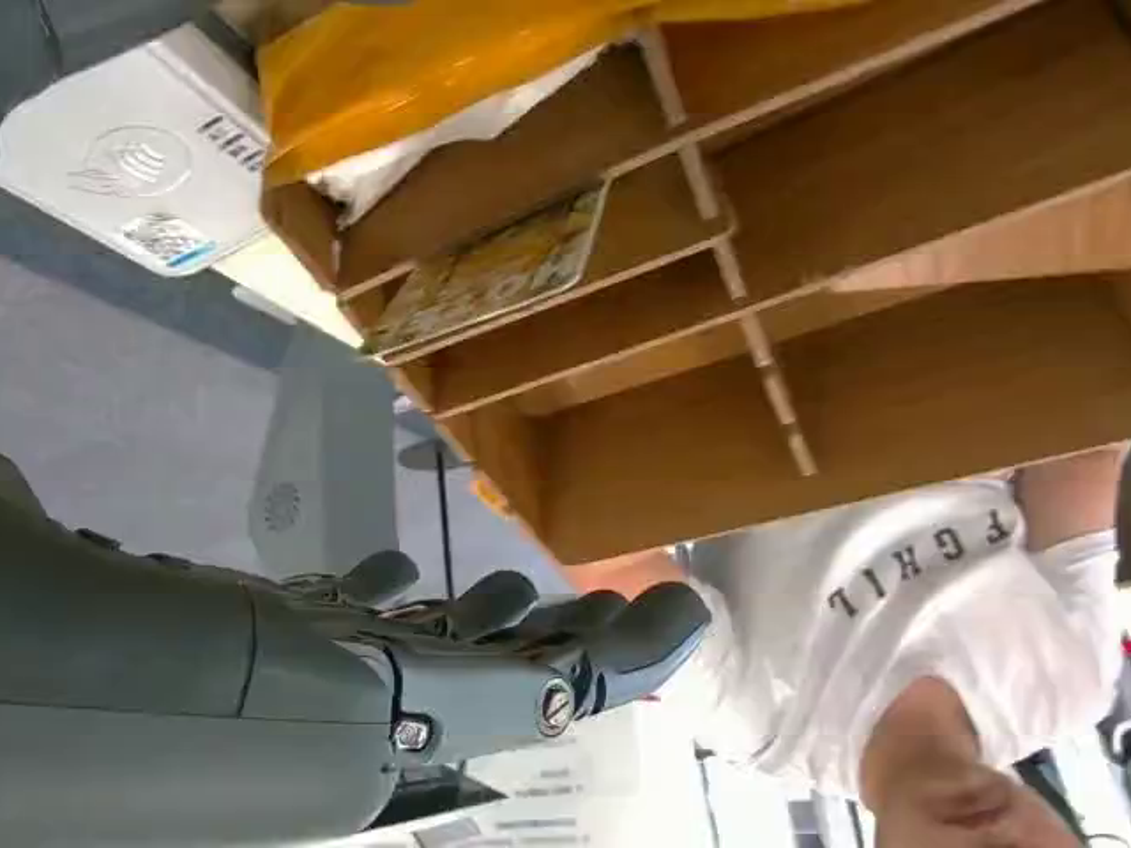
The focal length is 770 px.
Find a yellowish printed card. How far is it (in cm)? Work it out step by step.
Location: (499, 272)
Opposite edges: (374, 328), (594, 232)
Size in pixels = √((594 − 374)² + (328 − 232)²) = 240 px
Physical size ≈ 5.7 cm
Distance = focal length × physical size ÷ size in pixels = 770 × 5.7 ÷ 240 = 18.3 cm
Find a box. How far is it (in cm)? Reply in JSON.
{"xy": [859, 370], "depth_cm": 25.9}
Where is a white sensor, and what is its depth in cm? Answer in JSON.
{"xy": [144, 152], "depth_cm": 23.0}
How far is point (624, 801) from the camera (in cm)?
492.0
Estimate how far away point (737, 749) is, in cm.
78.2
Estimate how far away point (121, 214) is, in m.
0.251
